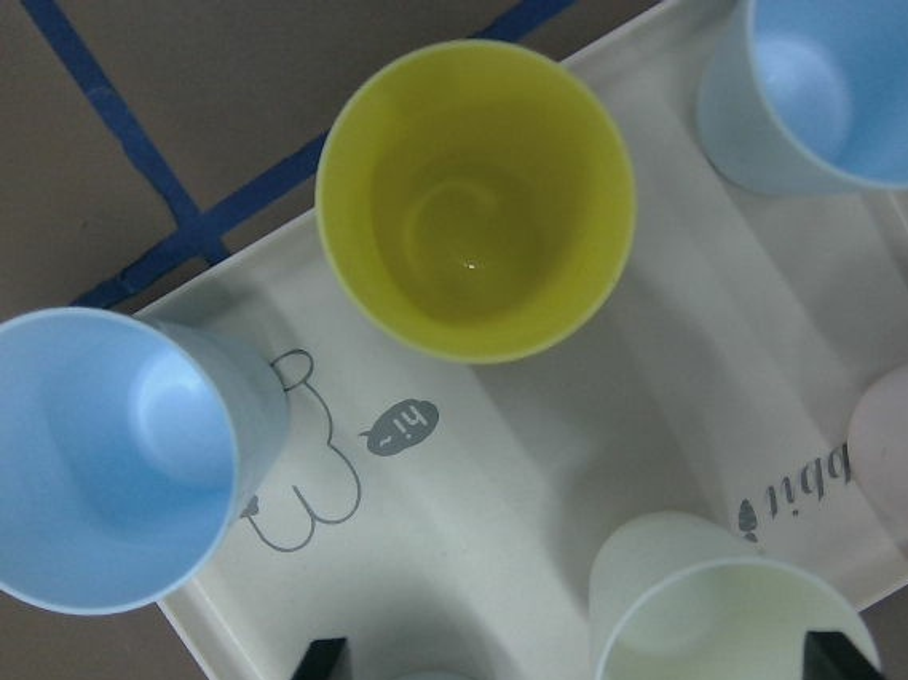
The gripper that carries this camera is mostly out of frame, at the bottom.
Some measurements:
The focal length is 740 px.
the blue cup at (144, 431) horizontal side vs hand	left
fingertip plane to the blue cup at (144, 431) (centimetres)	9.9
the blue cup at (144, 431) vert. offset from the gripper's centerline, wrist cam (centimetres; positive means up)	+3.0
